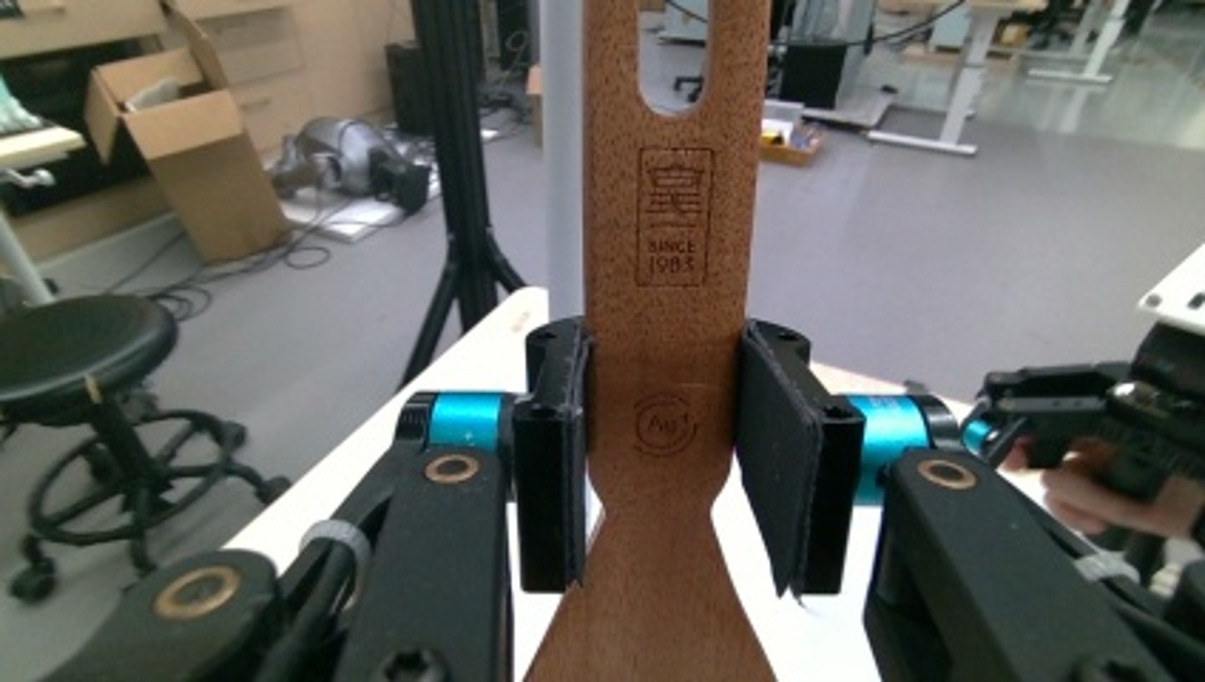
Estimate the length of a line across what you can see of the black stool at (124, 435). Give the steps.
Physical size ≈ 41.4 cm
Edge pixels: (90, 296), (147, 528)
Apparent size = √((147 - 90)² + (528 - 296)²) = 239 px
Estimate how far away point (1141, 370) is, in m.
0.304
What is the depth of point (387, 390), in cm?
155.9
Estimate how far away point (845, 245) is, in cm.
219.4
